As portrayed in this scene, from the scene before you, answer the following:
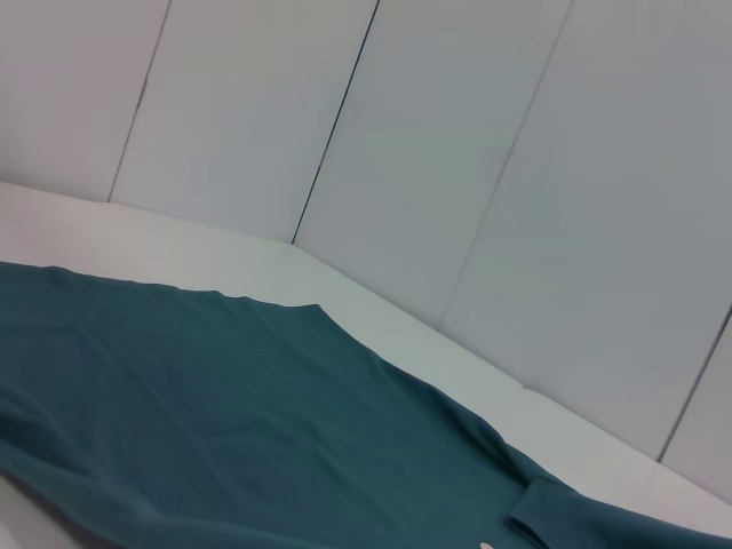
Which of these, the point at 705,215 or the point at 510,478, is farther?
the point at 705,215

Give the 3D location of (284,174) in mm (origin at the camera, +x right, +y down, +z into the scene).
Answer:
(-140, -197, 1308)

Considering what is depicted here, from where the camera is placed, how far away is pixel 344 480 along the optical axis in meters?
0.51

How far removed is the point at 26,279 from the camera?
649mm

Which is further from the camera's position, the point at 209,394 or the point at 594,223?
the point at 594,223

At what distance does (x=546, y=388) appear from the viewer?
1.01 metres

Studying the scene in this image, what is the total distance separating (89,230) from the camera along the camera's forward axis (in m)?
0.90

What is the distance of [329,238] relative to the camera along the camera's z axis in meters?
1.32

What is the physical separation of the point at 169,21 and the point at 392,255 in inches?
20.30

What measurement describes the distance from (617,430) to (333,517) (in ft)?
1.97

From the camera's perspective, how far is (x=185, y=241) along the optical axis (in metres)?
1.05

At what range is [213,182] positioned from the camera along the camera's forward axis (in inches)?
47.76

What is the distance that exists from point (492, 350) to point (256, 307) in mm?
407

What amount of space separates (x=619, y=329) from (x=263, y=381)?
54.0 cm

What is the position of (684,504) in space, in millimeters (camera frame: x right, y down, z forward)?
(355, 246, 765)

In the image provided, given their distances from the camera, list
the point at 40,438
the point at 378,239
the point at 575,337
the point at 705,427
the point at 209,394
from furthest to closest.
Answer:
the point at 378,239 > the point at 575,337 > the point at 705,427 > the point at 209,394 > the point at 40,438

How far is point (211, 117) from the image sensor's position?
1.16 m

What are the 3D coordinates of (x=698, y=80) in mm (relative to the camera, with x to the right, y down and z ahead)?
(447, -261, 925)

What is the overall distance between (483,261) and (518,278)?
6.9 cm

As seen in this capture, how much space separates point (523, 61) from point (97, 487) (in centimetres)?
93.4

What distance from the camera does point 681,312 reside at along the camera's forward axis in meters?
0.90

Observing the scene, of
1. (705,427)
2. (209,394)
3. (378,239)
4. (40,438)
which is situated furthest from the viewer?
(378,239)

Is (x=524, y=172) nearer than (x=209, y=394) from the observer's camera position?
No
